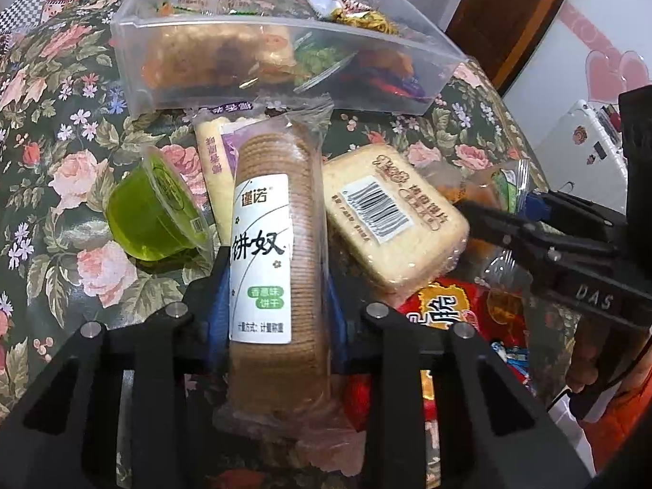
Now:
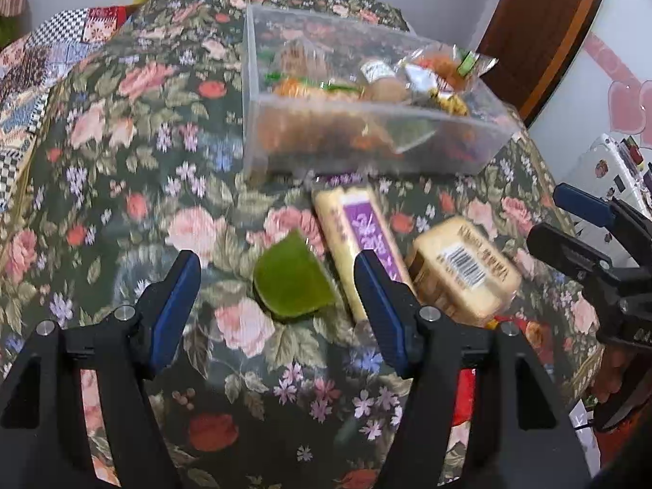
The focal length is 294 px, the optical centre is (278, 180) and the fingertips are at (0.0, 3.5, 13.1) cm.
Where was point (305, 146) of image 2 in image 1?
[194, 78]
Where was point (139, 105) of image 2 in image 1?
[53, 63]
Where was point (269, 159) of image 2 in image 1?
[154, 93]
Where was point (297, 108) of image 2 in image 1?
[168, 29]
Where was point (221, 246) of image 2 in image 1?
[98, 186]
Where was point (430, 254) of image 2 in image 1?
[326, 193]
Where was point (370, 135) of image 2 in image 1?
[268, 59]
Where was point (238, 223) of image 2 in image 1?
[118, 163]
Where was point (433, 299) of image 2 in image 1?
[336, 256]
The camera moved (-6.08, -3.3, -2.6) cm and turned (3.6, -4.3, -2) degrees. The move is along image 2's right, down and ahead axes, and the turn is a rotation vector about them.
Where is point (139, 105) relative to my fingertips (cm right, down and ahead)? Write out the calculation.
In image 1: (53, 63)
Lens distortion: too large to triangulate
Depth by eye ≈ 24.6 cm
Right of the camera ≈ -13.1 cm
Down from the camera ≈ -7.0 cm
From the fingertips = (right, down, depth) - fingertips = (-13.1, -7.0, 24.6) - (0.0, 3.5, 13.1) = (-13.1, -10.5, 11.5) cm
Between the fingers? no
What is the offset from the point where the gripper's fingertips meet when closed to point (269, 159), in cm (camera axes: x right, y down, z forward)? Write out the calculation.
In image 1: (154, 93)
Lens distortion: too large to triangulate
Depth by eye ≈ 20.8 cm
Right of the camera = (x - centre x) · depth / focal length = (269 - 278) · 20.8 / 294 = -0.6 cm
Down from the camera = (y - centre y) · depth / focal length = (159 - 180) · 20.8 / 294 = -1.5 cm
From the fingertips = (right, down, depth) - fingertips = (-0.6, -1.5, 20.8) - (0.0, 3.5, 13.1) = (-0.6, -5.0, 7.7) cm
Between the fingers? no
